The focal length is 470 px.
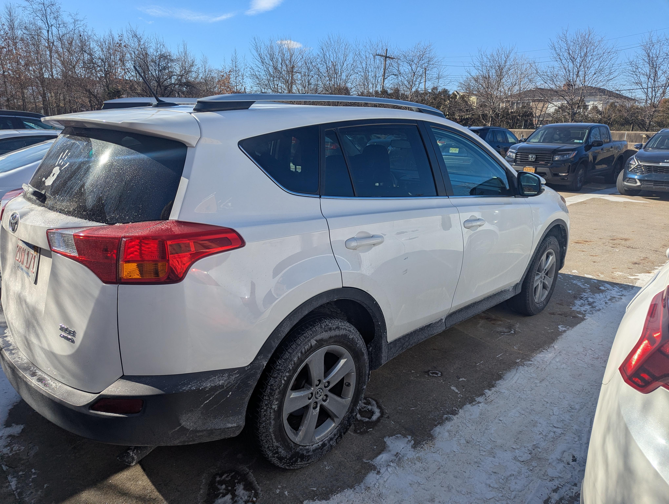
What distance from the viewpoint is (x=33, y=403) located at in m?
2.07

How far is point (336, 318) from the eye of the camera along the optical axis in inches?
94.7

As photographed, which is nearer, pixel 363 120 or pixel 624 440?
pixel 624 440

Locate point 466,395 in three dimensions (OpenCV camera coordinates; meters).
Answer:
(0.87, 0.95, 3.13)

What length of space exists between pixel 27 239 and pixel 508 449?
2.64 m

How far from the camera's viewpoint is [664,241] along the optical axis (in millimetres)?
7621

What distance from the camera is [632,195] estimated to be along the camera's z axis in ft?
44.3

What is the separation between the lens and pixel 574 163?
1337 centimetres

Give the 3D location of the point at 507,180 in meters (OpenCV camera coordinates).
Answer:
(1.38, -0.57, 3.79)

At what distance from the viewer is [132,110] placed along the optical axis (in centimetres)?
241

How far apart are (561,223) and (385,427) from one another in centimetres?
283

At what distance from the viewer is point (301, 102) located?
2.90 metres

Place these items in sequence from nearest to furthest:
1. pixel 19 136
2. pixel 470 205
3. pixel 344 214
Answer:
pixel 344 214 < pixel 470 205 < pixel 19 136

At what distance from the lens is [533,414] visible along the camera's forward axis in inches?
116

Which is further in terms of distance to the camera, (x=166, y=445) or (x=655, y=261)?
(x=655, y=261)

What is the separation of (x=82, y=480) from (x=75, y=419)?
614mm

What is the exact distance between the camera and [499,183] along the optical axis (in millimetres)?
3711

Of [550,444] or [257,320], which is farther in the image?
[550,444]

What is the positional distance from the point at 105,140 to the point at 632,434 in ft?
7.61

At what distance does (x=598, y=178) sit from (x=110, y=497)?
18.9 meters

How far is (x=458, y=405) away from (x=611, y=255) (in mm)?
4936

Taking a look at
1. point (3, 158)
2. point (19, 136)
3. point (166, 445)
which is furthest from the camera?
point (19, 136)

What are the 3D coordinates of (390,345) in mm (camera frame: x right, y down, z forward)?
(332, 559, 2838)
